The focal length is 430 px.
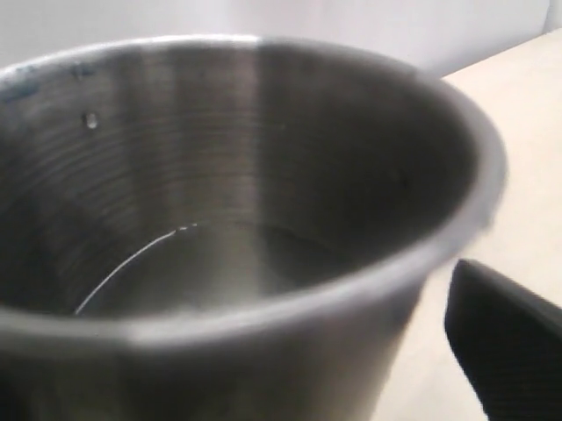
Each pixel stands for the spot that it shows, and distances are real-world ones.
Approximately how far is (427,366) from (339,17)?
0.241 metres

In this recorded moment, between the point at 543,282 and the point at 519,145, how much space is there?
14.5 cm

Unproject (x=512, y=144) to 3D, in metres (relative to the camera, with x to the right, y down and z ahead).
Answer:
(0.168, -0.033, 0.314)

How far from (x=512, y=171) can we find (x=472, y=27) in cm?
22.3

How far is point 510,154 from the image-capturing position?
0.302 meters

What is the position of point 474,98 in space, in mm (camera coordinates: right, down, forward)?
(171, -80, 383)

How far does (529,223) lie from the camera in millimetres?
238

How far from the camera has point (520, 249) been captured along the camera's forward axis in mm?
219

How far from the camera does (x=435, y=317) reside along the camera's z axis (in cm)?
18.4

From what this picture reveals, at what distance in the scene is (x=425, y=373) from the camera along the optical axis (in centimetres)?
16.1

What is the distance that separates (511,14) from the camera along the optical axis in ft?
1.589

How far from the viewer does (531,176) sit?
27.8cm

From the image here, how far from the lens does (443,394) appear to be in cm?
15.4

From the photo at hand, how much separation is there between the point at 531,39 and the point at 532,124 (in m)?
0.284

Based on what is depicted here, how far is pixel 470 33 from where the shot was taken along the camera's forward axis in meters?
0.444

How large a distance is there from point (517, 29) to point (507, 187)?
1.116ft

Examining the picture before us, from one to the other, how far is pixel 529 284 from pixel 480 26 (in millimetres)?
342

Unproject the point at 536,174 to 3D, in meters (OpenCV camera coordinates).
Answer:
(0.164, -0.010, 0.279)
